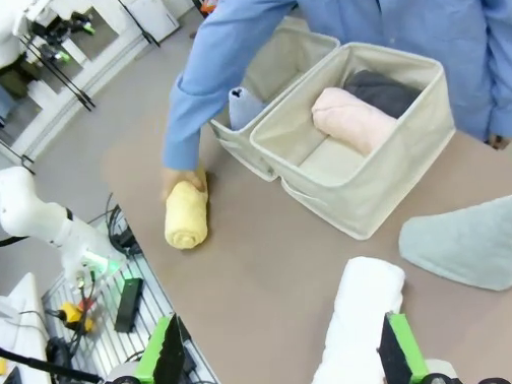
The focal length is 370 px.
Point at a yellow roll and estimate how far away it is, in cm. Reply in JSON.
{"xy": [185, 230], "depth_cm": 66.3}
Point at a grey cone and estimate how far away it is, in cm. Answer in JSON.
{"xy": [478, 245], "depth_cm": 38.0}
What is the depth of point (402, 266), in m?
0.528
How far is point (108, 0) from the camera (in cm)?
345.8
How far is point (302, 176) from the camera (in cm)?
51.0
